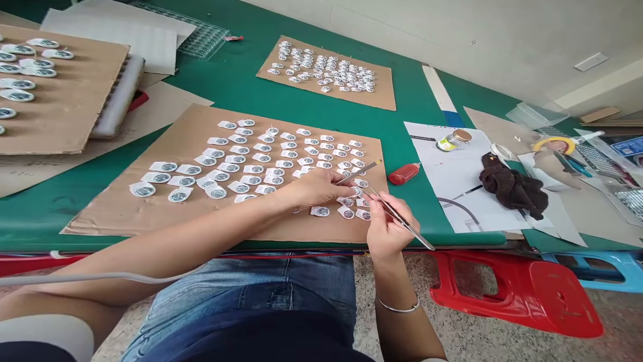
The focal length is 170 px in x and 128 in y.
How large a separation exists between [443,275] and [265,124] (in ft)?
4.34

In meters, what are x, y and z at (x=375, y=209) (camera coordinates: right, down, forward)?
(0.075, 0.051, 0.231)

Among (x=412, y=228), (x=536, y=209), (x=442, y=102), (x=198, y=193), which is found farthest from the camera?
(x=442, y=102)

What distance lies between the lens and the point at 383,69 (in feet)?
1.97

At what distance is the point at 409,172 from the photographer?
1.125 ft

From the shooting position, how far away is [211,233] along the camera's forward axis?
197mm

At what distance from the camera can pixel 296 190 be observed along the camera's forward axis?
213 mm

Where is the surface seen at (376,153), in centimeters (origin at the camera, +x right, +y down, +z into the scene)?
(13.3, -8.8, 39.5)

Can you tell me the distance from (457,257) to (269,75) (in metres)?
1.38

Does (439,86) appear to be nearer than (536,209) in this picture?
No

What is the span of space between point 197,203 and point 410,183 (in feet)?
1.30

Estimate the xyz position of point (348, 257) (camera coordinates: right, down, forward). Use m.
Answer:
(0.071, 0.251, 0.438)

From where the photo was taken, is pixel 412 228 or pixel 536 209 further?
pixel 536 209

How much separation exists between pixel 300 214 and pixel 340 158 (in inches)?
6.84

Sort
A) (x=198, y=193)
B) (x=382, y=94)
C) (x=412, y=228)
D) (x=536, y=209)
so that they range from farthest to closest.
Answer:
(x=382, y=94)
(x=536, y=209)
(x=198, y=193)
(x=412, y=228)

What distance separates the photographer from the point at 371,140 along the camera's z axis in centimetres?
41.2

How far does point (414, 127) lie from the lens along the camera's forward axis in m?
0.48

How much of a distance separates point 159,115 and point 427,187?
56.7 cm

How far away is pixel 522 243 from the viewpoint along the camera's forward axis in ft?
1.29

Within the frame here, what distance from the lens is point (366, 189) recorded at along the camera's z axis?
336mm

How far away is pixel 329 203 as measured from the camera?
0.984 feet

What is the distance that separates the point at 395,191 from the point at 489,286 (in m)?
1.60

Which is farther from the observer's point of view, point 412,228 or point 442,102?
point 442,102
